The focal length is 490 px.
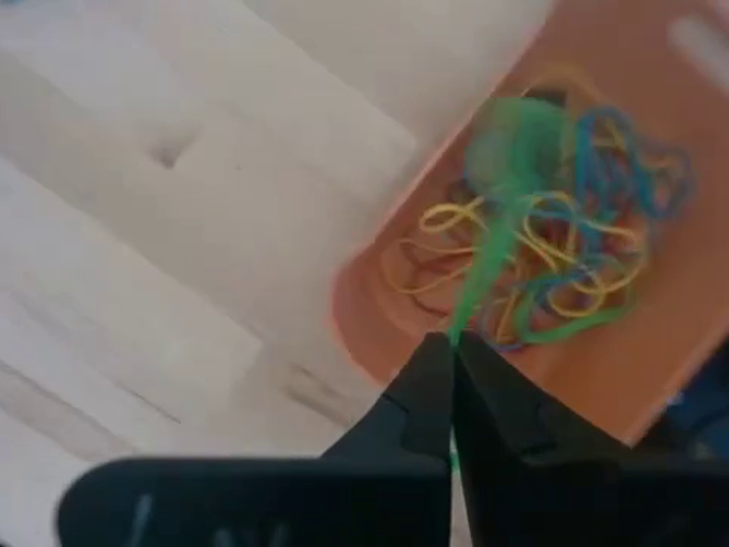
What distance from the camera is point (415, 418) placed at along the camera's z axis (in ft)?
0.215

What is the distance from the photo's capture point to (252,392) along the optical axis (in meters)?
0.287

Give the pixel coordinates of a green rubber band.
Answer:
(498, 181)

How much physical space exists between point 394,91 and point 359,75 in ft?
0.067

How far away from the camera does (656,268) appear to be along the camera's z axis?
0.841 feet

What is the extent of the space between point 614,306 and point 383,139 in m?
0.153

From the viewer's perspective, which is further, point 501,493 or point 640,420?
point 640,420

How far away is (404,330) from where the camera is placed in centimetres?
27.3

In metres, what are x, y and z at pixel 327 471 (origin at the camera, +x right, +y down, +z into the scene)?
(-0.003, 0.014, 0.035)

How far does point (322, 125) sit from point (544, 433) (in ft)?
0.764

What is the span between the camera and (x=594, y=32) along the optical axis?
0.232m

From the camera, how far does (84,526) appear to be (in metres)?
0.038

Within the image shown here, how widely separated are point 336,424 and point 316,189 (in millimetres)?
134

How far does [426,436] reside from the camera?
6.1 centimetres

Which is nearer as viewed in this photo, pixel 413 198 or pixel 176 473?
pixel 176 473

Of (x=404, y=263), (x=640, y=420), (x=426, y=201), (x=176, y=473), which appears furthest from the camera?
(x=404, y=263)

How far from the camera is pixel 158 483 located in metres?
0.036

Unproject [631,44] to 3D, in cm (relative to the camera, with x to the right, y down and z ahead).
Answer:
(12.8, -11.0, 22.7)
